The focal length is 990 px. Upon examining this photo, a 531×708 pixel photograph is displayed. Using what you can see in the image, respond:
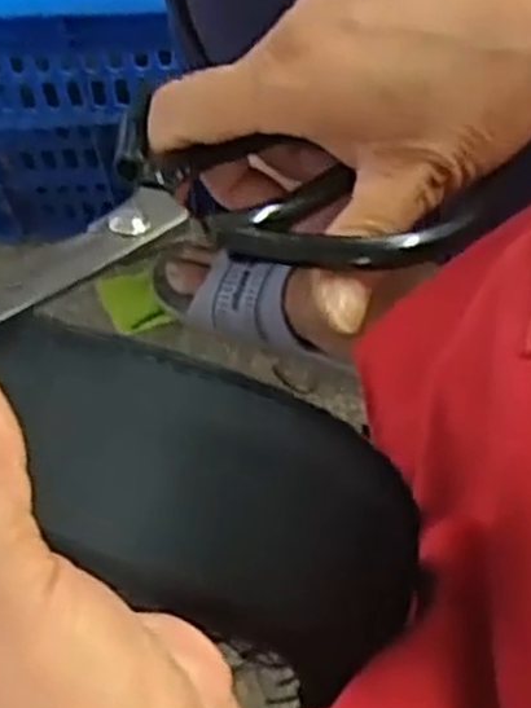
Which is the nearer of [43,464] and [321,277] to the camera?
[43,464]

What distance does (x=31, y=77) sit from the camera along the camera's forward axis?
0.672 metres

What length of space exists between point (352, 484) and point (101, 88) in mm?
477

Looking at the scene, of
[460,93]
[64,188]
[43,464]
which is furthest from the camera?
[64,188]

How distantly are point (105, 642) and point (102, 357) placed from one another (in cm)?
7.5

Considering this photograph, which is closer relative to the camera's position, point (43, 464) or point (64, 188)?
point (43, 464)

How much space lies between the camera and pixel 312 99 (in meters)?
0.285

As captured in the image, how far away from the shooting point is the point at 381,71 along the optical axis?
10.94 inches

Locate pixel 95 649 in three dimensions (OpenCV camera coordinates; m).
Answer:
(-0.037, 0.065, 0.216)

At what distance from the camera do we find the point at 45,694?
0.213 meters

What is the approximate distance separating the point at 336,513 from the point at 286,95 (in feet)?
0.400

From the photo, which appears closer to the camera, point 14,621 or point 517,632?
point 14,621

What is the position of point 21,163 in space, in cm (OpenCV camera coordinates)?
(-18.8, -14.7, 75.6)

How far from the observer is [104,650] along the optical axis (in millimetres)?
217

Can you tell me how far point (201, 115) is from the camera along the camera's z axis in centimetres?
29.6

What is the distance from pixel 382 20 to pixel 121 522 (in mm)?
158

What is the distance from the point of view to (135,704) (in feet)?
0.710

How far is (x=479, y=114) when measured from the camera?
0.286m

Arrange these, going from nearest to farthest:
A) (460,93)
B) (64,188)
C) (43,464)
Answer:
(43,464), (460,93), (64,188)

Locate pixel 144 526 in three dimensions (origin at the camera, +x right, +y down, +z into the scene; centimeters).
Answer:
(-3.1, 4.4, 25.1)

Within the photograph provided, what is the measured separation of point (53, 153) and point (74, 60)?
10.7cm

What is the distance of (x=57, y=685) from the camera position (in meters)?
0.212

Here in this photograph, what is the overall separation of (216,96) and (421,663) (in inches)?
7.77
